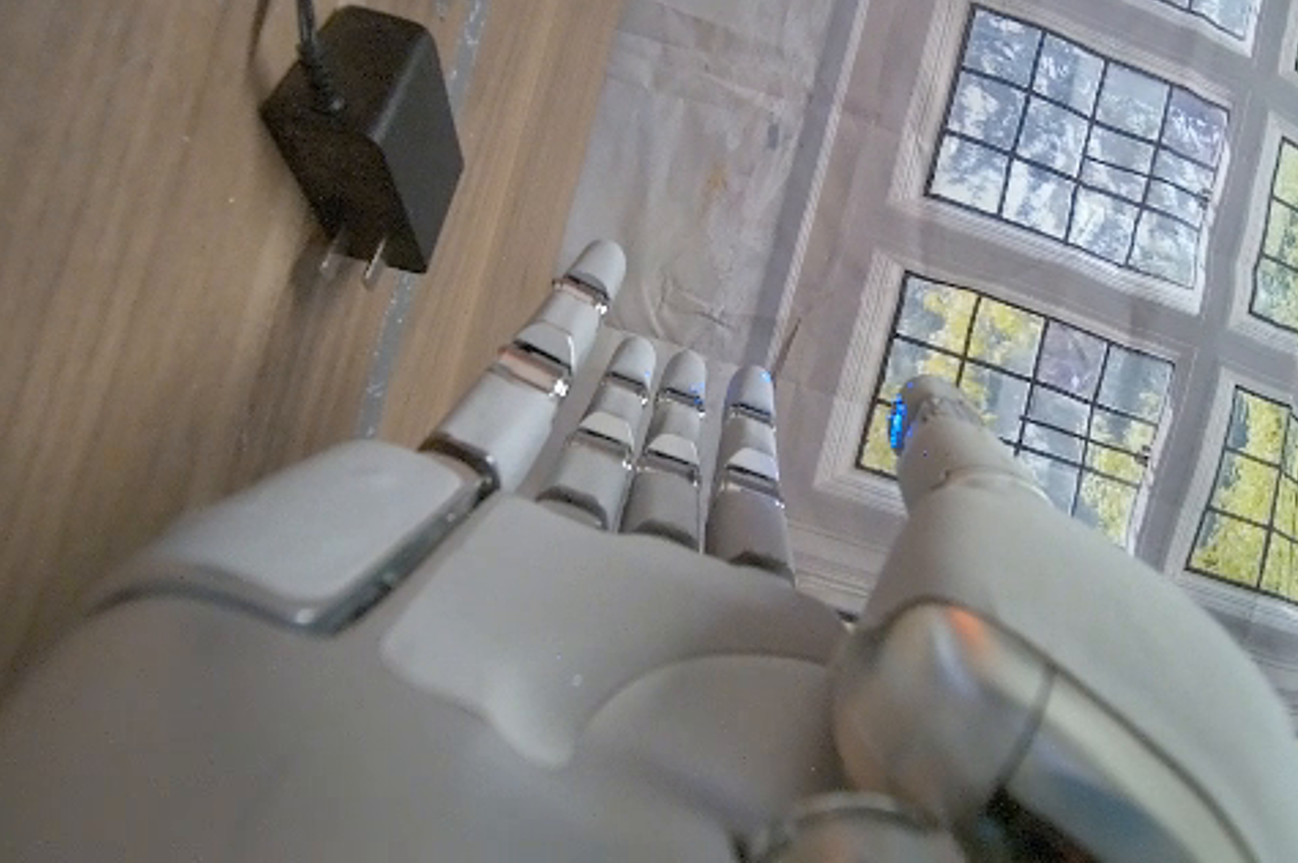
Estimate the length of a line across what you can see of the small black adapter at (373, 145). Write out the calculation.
Physical span ~ 4.7 cm
Edges: (301, 184), (448, 105)
Apparent span = sqrt((448 - 301)**2 + (184 - 105)**2) = 167 px
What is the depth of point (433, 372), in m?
0.306
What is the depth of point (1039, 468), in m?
0.536
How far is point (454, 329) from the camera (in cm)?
32.4
